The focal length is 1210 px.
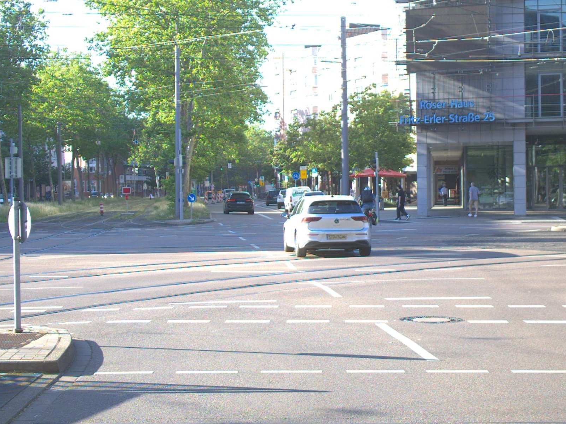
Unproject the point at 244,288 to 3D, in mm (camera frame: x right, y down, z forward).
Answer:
(-615, 1222, 19466)

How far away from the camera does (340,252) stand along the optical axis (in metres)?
30.3

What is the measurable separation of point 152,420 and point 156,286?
12.2m

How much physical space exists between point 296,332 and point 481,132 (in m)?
51.8

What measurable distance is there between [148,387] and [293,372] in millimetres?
1418

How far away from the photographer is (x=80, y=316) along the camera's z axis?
1550cm

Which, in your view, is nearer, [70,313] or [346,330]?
[346,330]

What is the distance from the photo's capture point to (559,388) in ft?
31.3

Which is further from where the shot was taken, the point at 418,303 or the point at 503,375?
the point at 418,303

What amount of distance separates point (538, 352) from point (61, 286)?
1042 cm

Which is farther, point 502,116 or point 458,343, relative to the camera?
point 502,116

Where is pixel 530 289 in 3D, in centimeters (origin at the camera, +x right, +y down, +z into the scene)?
(375, 117, 1836)

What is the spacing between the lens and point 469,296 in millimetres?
17380

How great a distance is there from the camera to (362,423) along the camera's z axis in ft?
26.7

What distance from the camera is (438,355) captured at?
450 inches

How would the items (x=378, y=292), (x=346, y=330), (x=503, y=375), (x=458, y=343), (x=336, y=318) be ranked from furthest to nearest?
(x=378, y=292) > (x=336, y=318) > (x=346, y=330) > (x=458, y=343) > (x=503, y=375)

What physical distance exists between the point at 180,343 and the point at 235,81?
64751mm

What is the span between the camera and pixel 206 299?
1746cm

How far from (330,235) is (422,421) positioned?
19137 mm

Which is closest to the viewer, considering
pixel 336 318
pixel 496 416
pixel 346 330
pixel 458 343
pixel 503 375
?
pixel 496 416

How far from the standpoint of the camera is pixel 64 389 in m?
9.54

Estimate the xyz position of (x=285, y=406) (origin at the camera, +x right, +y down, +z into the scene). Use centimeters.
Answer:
(2, 137, 862)

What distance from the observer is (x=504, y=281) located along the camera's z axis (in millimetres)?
19811
